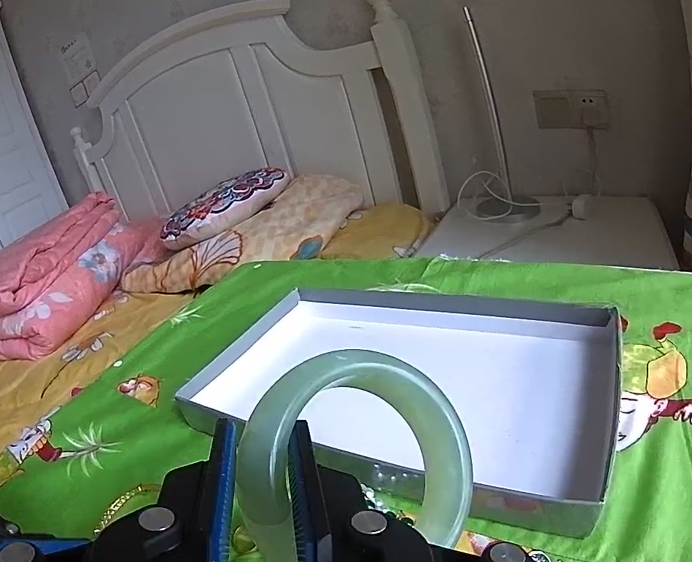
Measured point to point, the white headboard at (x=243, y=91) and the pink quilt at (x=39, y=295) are 817 mm apart.
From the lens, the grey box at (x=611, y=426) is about 207 mm away.
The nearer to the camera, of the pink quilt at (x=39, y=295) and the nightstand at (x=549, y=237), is the nightstand.
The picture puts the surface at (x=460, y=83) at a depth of 997 mm.
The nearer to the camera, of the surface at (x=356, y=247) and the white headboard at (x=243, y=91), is the surface at (x=356, y=247).
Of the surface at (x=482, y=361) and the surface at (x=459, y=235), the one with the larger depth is the surface at (x=459, y=235).
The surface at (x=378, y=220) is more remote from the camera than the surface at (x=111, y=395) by 702 mm.
